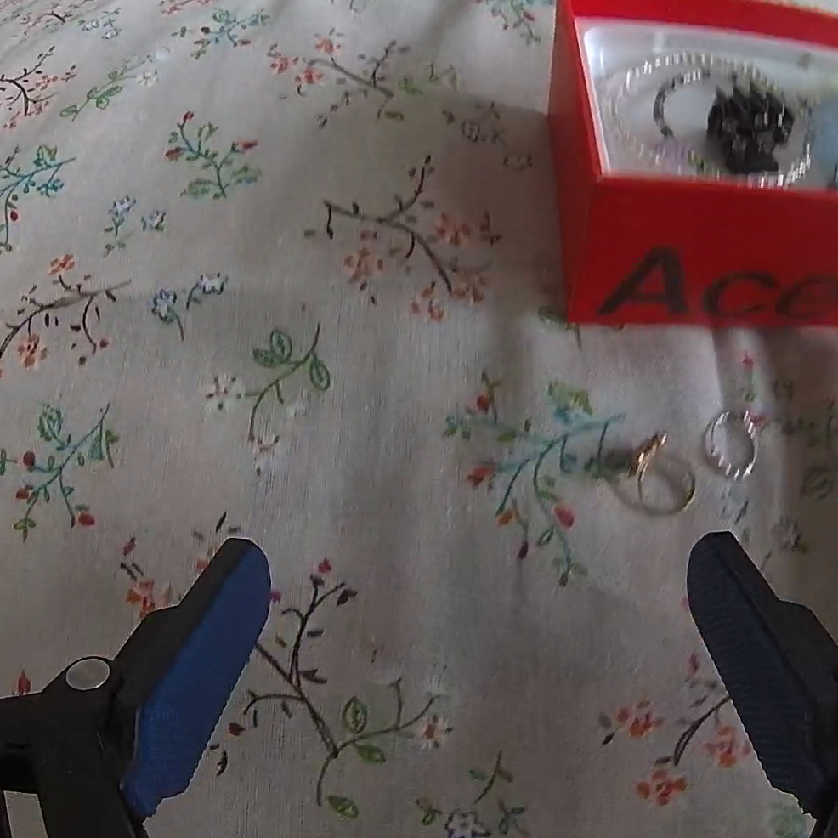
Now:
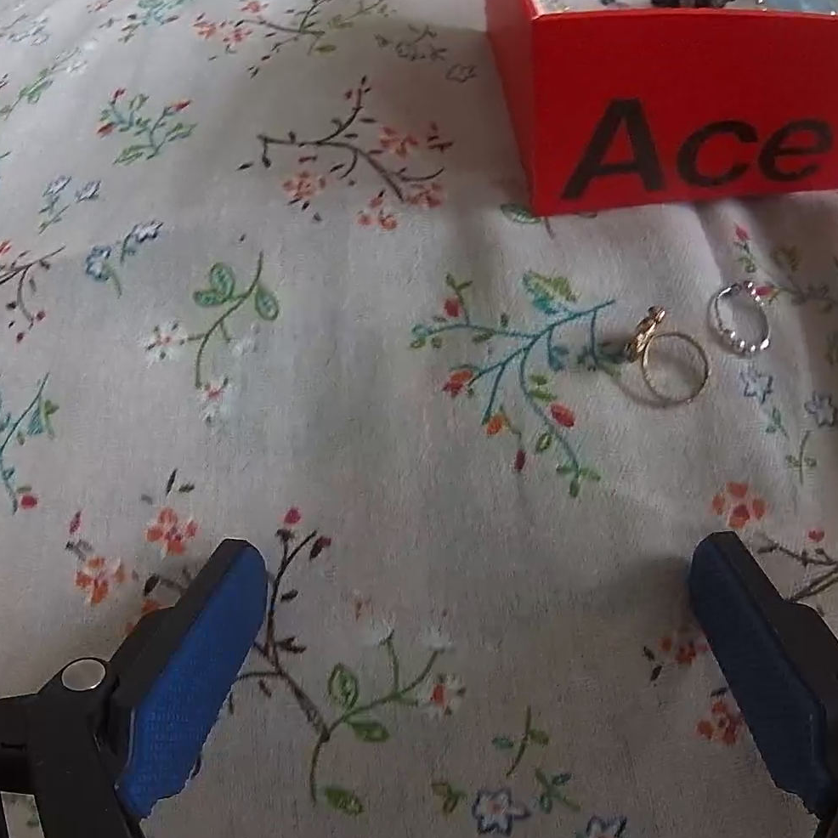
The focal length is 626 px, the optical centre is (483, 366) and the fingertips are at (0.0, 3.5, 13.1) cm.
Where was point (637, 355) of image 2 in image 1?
[636, 471]
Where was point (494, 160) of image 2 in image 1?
[538, 260]
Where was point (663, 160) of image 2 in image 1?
[690, 295]
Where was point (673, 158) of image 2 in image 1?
[699, 295]
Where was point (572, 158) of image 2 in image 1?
[609, 287]
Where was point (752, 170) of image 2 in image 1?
[768, 308]
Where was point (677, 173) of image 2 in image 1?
[701, 306]
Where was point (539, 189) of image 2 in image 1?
[575, 303]
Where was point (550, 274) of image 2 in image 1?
[572, 386]
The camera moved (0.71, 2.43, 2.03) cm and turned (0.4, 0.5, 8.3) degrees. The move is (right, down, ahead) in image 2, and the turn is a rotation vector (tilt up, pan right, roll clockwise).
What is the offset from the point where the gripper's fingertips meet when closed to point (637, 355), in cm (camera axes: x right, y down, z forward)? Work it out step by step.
Same point in image 1: (636, 471)
Lens distortion: small
Corrected for the turn = (636, 471) rotated by (-0.4, -0.5, -8.3) degrees = (644, 452)
Parallax in y = 452 − 355 = 97 px
Pixels from centre = 452 − 366 = 86 px
Depth = (focal length × move down − pixels from centre × move ahead) ÷ parallax = (626 × 2.43 − 86 × 2.03) ÷ 97 = (1521.18 − 174.58) ÷ 97 = 1346.6 ÷ 97 = 13.9 cm
Right of the camera = (x − centre x) × depth ÷ focal length = (637 − 483) × 13.9 ÷ 626 = 3.4 cm
Down from the camera = (y − centre y) × depth ÷ focal length = (355 − 366) × 13.9 ÷ 626 = -0.2 cm
From the fingertips = (right, down, depth) − fingertips = (3.4, -0.2, 13.9) − (0.0, 3.5, 13.1) = (3.4, -3.7, 0.8) cm
Between the fingers? no
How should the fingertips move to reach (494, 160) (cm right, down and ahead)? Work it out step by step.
Same point in image 1: (538, 260)
Lens distortion: too large to triangulate
Estimated depth ≈ 16.2 cm
Right of the camera ≈ 0.3 cm
Down from the camera ≈ -5.5 cm
From the fingertips = (right, down, depth) − fingertips = (0.3, -5.5, 16.2) − (0.0, 3.5, 13.1) = (0.3, -9.0, 3.1) cm
Between the fingers? no
